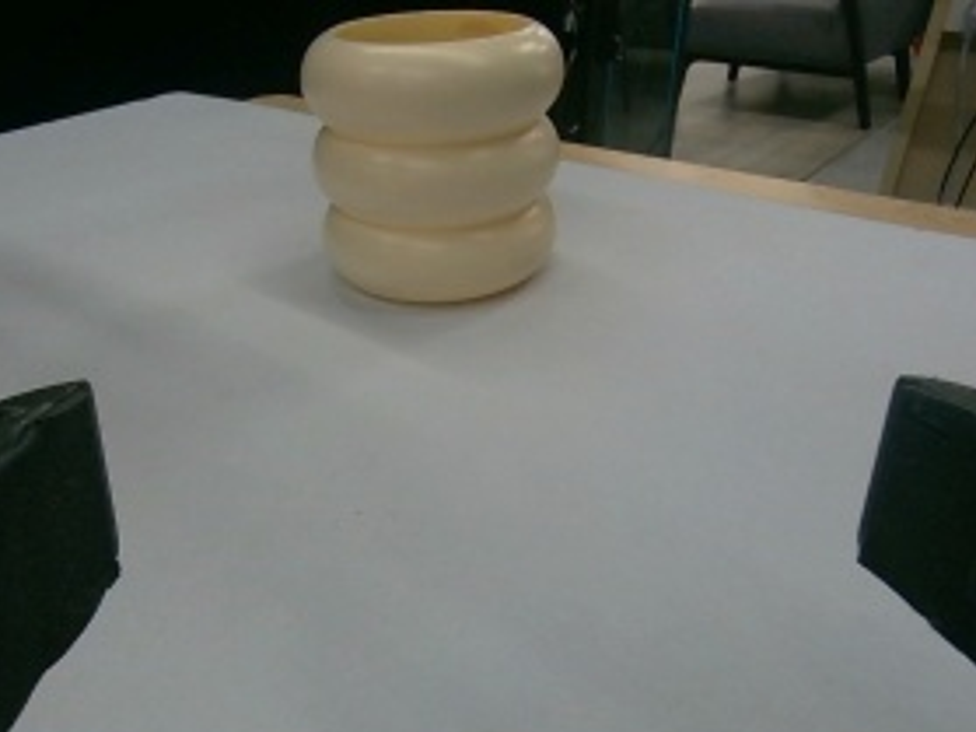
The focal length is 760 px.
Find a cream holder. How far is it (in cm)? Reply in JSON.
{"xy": [432, 85], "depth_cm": 26.4}
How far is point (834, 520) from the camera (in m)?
0.203
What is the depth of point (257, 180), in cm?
46.9
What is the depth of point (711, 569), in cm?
19.1
